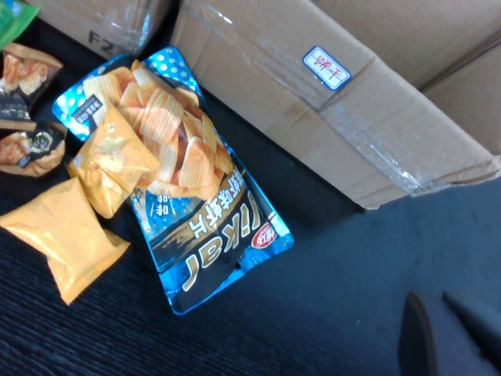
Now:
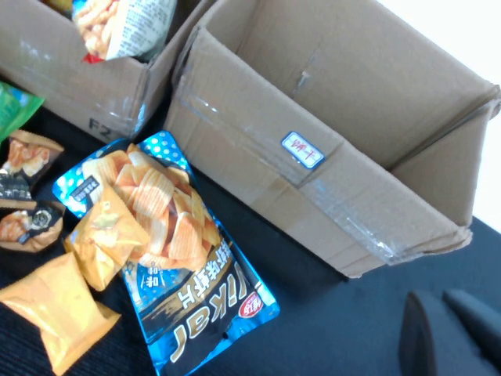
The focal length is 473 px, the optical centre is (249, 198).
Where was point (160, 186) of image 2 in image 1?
[168, 108]
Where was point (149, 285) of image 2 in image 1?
[159, 213]
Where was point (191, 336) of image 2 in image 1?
[203, 265]
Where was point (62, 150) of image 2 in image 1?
[60, 66]
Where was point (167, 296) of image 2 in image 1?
[178, 225]
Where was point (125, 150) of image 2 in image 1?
[129, 67]
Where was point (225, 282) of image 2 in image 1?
[238, 212]
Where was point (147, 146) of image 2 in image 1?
[153, 64]
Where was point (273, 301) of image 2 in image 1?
[287, 232]
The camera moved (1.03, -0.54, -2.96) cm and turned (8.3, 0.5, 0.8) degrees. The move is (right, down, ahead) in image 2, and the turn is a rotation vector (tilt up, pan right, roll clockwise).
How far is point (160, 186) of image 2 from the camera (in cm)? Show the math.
Match in image 1: (168, 108)
Lens distortion: small
Without the rotation = (168, 108) rotated by (-8.3, -0.5, -0.8) degrees = (164, 179)
Disparity in y = 179 − 186 = -7 px, too small to triangulate
Depth by eye ≈ 46.2 cm
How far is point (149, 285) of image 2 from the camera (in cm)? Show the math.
Match in image 1: (159, 213)
Lens distortion: small
Without the rotation = (159, 213) rotated by (-8.3, -0.5, -0.8) degrees = (154, 284)
Disparity in x = 154 − 149 = 5 px, too small to triangulate
Depth by eye ≈ 45.0 cm
